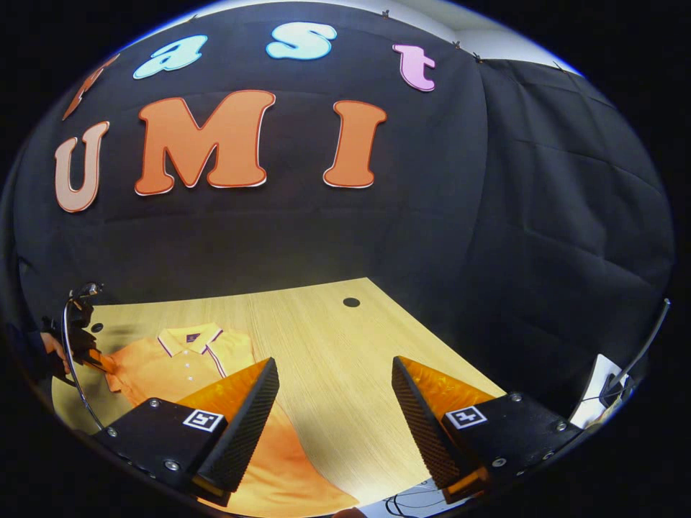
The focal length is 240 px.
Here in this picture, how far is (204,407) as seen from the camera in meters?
0.071

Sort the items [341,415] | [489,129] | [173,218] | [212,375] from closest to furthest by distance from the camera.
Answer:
[341,415], [212,375], [173,218], [489,129]

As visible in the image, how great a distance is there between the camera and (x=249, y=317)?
55.5cm

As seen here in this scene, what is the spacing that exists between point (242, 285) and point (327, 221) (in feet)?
1.103

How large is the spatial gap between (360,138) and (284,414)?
71.4 centimetres

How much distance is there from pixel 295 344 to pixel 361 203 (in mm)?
465

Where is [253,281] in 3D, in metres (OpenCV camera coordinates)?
(-0.276, 0.077, 0.654)

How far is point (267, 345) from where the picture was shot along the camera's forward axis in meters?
0.462

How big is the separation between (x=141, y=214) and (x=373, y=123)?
67.9 centimetres

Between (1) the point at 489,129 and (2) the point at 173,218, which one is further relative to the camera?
(1) the point at 489,129

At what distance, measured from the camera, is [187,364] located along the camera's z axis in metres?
0.343

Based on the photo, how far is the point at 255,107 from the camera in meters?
0.403

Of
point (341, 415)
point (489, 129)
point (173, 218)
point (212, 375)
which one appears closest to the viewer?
point (341, 415)

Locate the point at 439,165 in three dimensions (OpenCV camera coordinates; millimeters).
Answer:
(315, -349, 663)

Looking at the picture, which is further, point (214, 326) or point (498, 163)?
point (498, 163)

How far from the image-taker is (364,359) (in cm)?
45.1

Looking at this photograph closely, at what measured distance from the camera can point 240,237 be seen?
0.567 metres

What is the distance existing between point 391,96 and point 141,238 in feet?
2.734

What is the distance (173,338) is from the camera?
15.66 inches

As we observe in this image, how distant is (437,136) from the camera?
610 mm

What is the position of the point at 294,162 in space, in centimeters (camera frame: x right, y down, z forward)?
(-12.2, -27.4, 51.8)

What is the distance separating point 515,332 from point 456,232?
1.464 ft

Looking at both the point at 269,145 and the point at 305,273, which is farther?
the point at 305,273
